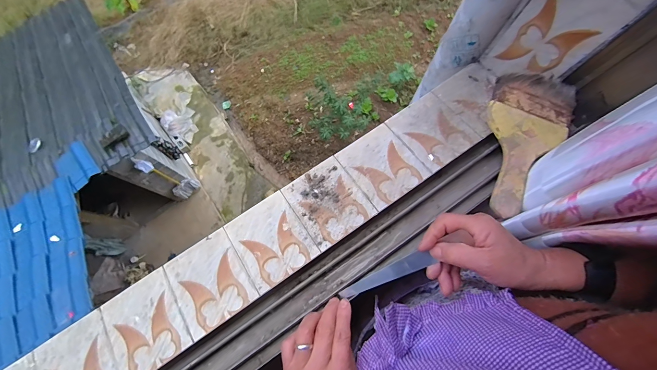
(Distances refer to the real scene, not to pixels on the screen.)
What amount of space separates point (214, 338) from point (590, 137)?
47.1 cm

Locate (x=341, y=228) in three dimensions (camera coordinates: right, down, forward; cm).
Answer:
(1.9, 6.1, 42.7)

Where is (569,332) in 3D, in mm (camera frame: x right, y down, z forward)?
(176, 107, 219)

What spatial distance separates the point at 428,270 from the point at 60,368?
1.613 feet

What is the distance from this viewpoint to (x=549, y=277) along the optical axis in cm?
29.5

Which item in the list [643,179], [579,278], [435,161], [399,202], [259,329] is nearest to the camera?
[643,179]

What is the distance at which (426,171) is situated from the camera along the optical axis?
451 millimetres

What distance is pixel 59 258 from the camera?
218.7 cm

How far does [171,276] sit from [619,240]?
504 millimetres

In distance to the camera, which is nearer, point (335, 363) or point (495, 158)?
point (335, 363)

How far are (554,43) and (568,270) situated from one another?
0.973ft

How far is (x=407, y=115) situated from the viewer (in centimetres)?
48.9

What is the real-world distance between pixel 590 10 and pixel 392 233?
345 millimetres

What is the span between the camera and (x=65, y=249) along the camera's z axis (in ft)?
7.192

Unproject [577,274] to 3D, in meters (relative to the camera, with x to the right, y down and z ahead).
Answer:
(0.242, 0.086, 0.291)

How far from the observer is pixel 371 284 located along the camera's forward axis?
362mm

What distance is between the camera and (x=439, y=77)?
0.584 m

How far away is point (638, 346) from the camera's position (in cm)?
18.7

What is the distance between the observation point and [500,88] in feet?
1.342

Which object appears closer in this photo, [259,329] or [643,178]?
[643,178]

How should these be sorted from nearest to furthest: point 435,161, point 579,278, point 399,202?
1. point 579,278
2. point 399,202
3. point 435,161

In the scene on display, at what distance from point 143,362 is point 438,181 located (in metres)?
0.456

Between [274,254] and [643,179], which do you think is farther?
[274,254]
